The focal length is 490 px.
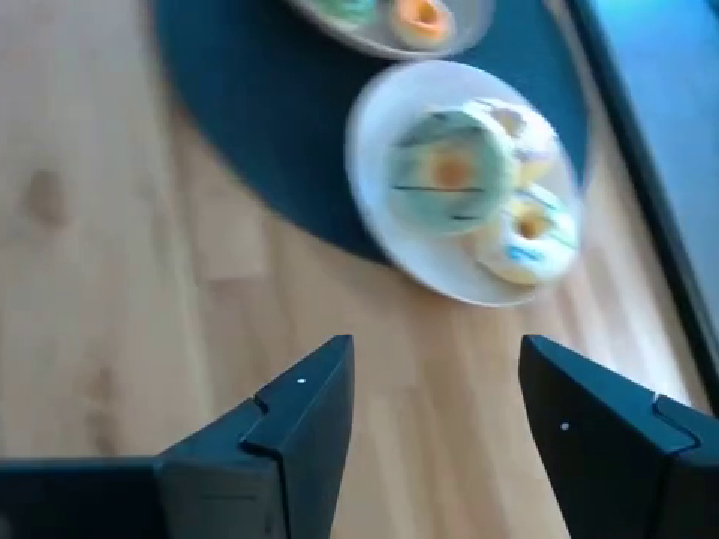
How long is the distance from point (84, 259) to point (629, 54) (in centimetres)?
255.8

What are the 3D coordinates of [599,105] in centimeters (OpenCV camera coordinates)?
(24.4, -16.6, 47.1)

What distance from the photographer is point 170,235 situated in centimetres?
28.7

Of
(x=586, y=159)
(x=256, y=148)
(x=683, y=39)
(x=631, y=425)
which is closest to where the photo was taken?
(x=631, y=425)

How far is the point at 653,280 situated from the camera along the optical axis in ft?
1.420

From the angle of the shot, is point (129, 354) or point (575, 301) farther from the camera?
point (575, 301)

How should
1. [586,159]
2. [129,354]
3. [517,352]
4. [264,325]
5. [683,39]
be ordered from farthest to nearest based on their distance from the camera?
[683,39] > [586,159] > [517,352] > [264,325] > [129,354]

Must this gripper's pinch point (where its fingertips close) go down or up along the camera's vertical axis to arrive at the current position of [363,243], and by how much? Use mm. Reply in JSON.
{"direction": "up", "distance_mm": 36}

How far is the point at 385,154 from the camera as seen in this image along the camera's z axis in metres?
0.335

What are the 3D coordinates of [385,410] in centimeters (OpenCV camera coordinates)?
(1.7, 8.9, 30.4)

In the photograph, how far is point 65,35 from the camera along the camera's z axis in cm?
29.6

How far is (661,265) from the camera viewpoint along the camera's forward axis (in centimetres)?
44.0

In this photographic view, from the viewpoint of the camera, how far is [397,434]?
0.303 metres

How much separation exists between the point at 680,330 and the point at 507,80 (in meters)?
0.283

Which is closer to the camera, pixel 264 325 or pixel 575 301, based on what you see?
pixel 264 325

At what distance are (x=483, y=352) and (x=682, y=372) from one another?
0.219m

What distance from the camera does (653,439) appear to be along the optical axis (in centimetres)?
5.8

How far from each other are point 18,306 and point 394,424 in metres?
0.212

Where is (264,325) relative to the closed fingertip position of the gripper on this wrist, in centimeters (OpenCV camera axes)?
(-7.5, 1.4, 18.4)

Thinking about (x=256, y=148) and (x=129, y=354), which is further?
(x=256, y=148)

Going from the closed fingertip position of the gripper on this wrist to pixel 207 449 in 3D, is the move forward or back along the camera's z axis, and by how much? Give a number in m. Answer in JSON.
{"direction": "back", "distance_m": 0.047}

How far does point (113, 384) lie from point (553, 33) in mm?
489

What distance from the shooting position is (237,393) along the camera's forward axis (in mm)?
276

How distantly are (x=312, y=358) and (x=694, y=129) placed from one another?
2.756 m

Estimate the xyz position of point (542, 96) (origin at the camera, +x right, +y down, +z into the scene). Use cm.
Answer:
(17.2, -16.2, 44.1)

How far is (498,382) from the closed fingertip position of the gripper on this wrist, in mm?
254

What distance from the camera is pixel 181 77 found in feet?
1.031
